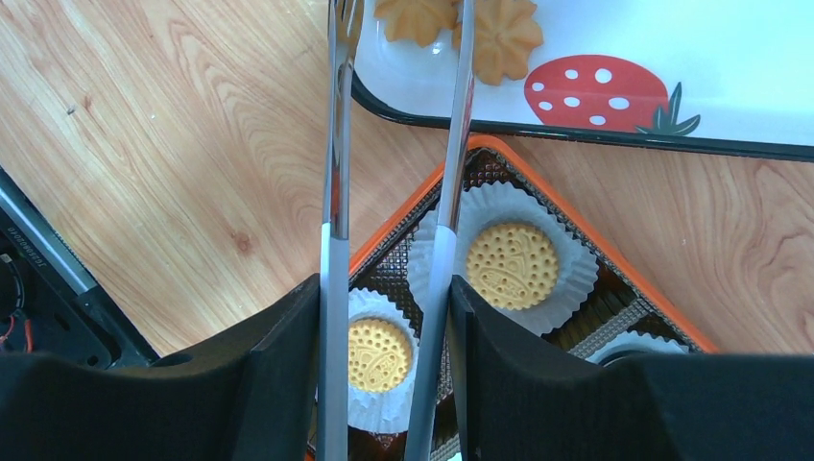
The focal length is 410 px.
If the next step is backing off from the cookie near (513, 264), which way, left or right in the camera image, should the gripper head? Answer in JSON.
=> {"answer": "left"}
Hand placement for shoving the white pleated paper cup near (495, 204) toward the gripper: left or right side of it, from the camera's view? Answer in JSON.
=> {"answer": "right"}
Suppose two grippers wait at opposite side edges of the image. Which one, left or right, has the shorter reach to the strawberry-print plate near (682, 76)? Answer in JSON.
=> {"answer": "right"}
